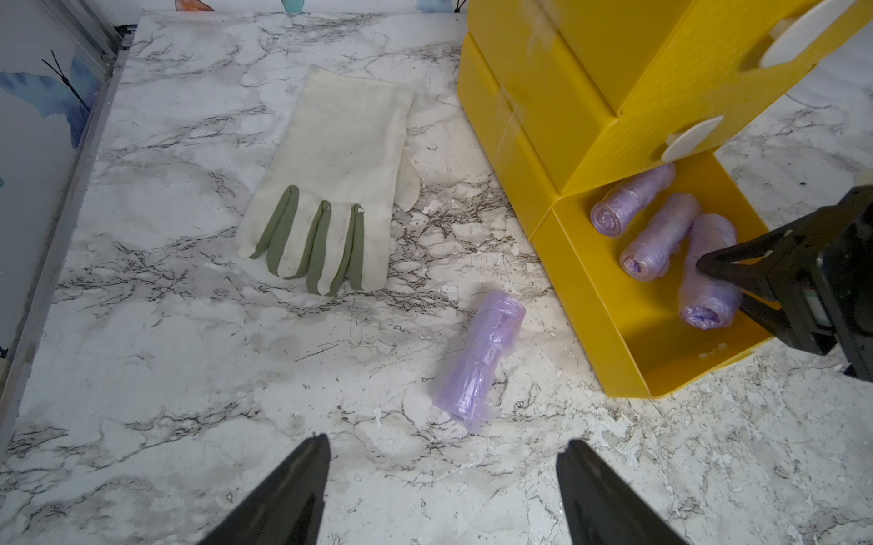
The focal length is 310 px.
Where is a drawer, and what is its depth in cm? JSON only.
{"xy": [659, 52], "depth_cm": 14.6}
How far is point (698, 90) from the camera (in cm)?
18.5
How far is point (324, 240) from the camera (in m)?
0.29
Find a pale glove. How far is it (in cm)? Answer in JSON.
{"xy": [316, 218], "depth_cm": 30.2}
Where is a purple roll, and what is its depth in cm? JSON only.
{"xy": [495, 326], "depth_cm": 25.5}
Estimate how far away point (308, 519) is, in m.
0.09
